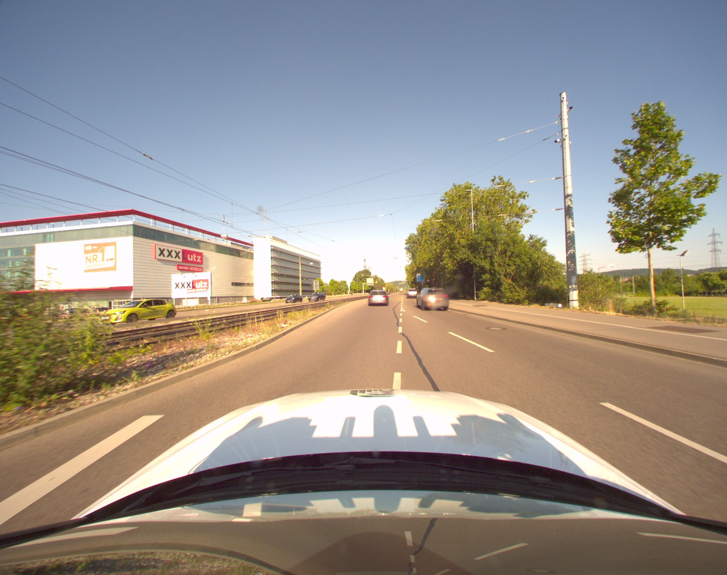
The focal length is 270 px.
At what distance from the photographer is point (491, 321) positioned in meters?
12.7

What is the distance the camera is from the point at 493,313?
14.8m

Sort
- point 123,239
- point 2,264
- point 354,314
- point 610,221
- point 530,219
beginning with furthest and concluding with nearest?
point 123,239
point 530,219
point 354,314
point 610,221
point 2,264

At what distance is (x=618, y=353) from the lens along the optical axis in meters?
6.22

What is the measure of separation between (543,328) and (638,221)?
6.90 meters

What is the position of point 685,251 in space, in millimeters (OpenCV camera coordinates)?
(45697, -4840, 39204)

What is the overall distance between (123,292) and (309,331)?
9305 centimetres

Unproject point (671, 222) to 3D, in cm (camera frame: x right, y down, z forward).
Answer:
(1151, -237, 1035)

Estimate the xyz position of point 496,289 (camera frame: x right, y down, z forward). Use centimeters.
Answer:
(1253, 34, 2672)

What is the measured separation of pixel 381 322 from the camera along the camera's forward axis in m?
12.5

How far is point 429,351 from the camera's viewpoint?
6616 millimetres

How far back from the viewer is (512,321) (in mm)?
12278

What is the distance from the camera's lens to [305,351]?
6.72 m

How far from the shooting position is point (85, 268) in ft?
257

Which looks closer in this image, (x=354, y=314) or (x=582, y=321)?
(x=582, y=321)

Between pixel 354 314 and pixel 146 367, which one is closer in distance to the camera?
pixel 146 367

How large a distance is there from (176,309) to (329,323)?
43.5 feet

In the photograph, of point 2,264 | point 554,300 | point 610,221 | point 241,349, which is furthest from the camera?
point 554,300

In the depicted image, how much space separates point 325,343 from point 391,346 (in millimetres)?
1847

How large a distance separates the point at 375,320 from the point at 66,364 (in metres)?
10.5

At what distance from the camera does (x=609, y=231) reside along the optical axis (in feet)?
39.7

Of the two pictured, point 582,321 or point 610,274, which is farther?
point 610,274

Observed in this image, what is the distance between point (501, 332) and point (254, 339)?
8.07 meters
